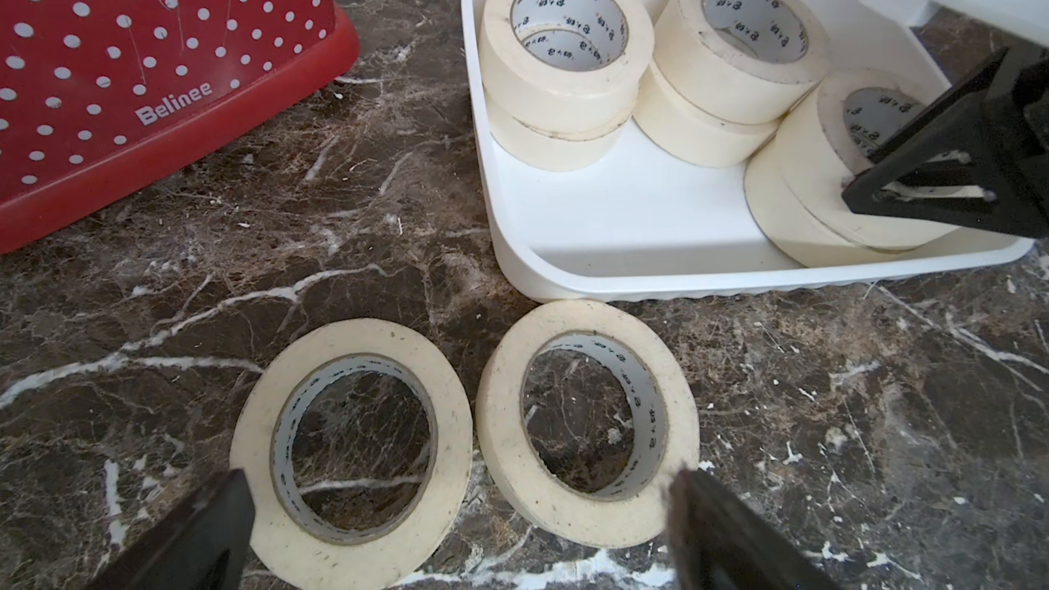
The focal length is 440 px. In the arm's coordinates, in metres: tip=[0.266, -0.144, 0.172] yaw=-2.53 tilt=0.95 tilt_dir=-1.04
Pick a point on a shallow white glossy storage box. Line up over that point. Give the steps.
Shallow white glossy storage box: pixel (640, 226)
Spot straight below the gripper: (431, 488)
Gap right in the image ≈ 0.152 m
Gap up in the image ≈ 0.159 m
Image right, in the arm's axes = (cos(yaw), sin(yaw)) = (cos(-2.53), sin(-2.53)) = (-0.819, -0.574)
Image up, in the arm's axes = (-sin(yaw), cos(yaw)) = (0.574, -0.819)
Move = gap right * image right + gap up * image up = 0.152 * (-0.819, -0.574) + 0.159 * (0.574, -0.819) = (-0.033, -0.217) m
Target = tip + move = (0.266, -0.144) + (-0.033, -0.217) = (0.233, -0.361) m
Distance to move = sqrt((-0.033)^2 + (-0.217)^2) = 0.219 m
Already lined up (within 0.02 m)? 0.219 >= 0.02, so no
